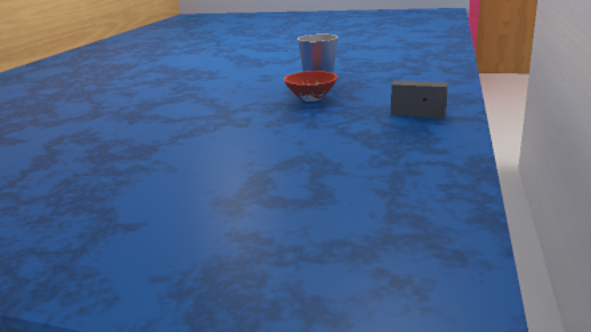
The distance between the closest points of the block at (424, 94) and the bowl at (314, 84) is 108 mm.
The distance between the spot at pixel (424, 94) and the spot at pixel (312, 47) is 253 mm.
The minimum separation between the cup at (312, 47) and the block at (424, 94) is 182 mm.
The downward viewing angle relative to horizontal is 24 deg.
